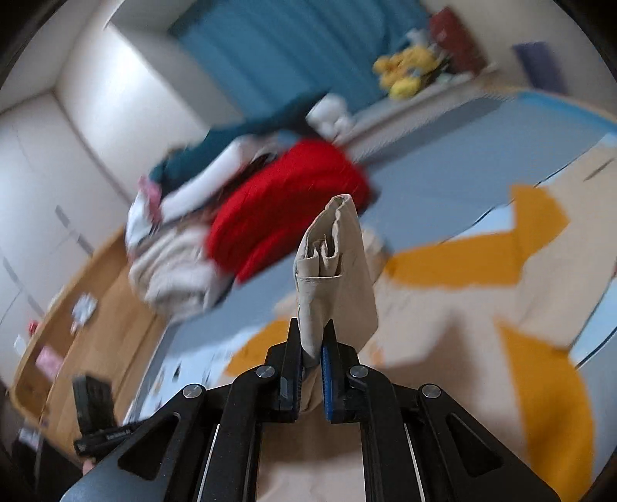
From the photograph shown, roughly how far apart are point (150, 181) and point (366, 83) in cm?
151.4

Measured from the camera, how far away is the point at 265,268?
0.829m

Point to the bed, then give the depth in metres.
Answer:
(444, 170), 0.564 metres

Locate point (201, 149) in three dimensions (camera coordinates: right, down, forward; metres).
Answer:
(-0.429, -0.450, 0.813)

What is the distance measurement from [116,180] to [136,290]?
87.7cm

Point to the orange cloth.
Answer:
(540, 390)

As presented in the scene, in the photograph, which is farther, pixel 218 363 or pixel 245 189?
pixel 245 189

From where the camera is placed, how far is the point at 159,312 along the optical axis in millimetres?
1060

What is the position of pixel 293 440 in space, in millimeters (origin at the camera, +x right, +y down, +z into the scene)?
(-23, 266, 285)

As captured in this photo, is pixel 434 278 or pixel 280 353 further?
pixel 434 278

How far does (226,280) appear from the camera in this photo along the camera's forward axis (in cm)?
91.6

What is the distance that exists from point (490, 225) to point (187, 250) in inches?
38.06

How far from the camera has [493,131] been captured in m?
0.519

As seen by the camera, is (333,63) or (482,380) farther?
(333,63)

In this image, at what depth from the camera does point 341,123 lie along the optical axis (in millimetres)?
1020

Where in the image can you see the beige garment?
[336,263]

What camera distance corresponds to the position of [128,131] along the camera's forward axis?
1.009m

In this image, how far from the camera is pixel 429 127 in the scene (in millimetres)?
875

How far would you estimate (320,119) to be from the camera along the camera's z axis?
3.335 ft

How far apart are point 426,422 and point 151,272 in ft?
3.887
